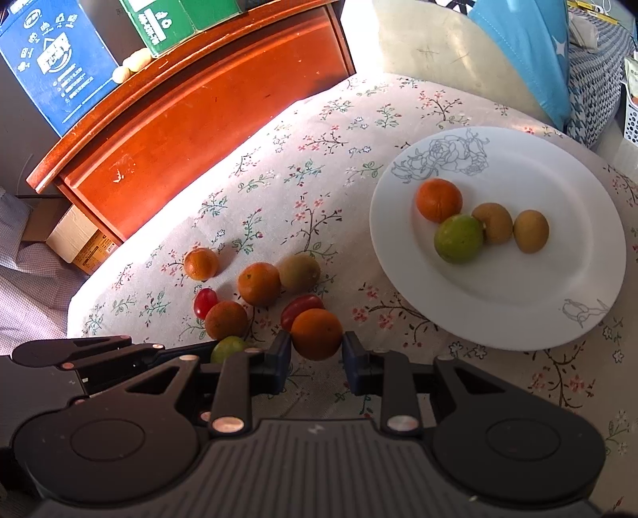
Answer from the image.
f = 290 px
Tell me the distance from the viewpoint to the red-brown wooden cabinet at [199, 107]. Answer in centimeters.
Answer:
32.2
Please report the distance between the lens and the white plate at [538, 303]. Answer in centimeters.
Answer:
14.3
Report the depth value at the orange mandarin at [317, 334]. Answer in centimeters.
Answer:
13.8
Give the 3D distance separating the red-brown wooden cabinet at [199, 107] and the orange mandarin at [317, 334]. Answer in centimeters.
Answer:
33.5
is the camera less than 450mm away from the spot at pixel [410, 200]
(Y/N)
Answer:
Y
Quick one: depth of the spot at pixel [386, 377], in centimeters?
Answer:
8.0
